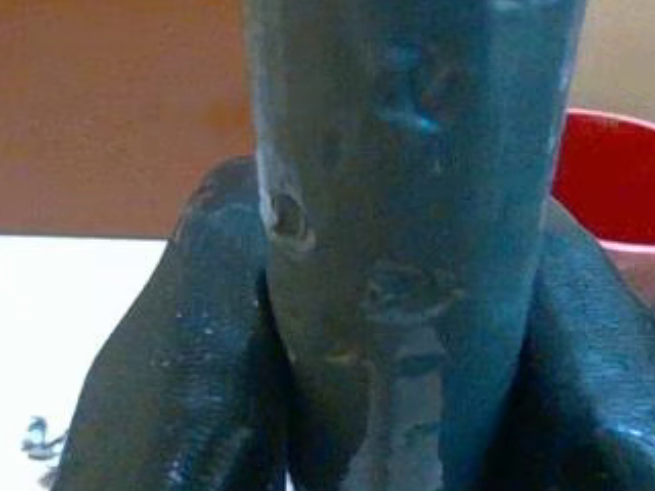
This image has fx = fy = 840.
How far off is the surface at (123, 363) from whoever took this picture? A rough figure will do. Say it as you would aloud. -> Six centimetres.
Guess how far the surface at (610, 285) is from the lens. A rough figure will do. Say it as you would aloud. -> Seven centimetres.
Find the depth of the surface at (279, 434). A rough figure will do. Say it as you would aloud. -> Six centimetres.
Looking at this photo, what's the depth of the surface at (359, 379)? A rough figure will do. Say it as you would aloud. -> Six centimetres.
How far is the surface at (545, 332) from where the picture was taken? A rough figure will do. Say it as you would aloud. -> Seven centimetres.
Could you estimate how far the surface at (344, 352) is from the camera? A rough figure will do. Say it as you would aloud. -> Six centimetres.
Give me the range from the camera to the surface at (283, 238). A rough figure will do. Say it as you would aloud. -> Six centimetres.
